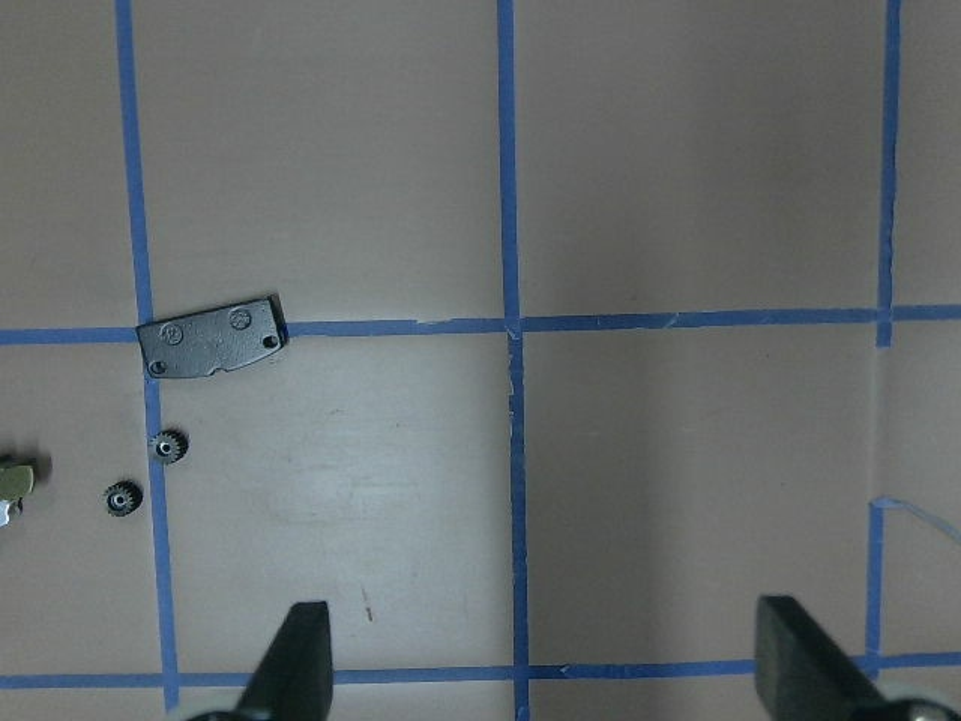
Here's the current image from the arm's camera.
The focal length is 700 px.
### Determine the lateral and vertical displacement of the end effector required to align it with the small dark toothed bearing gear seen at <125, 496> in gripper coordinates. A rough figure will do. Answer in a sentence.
You'd move 25 cm to the left and 6 cm down.

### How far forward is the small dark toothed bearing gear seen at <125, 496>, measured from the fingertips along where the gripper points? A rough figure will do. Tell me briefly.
Roughly 29 cm.

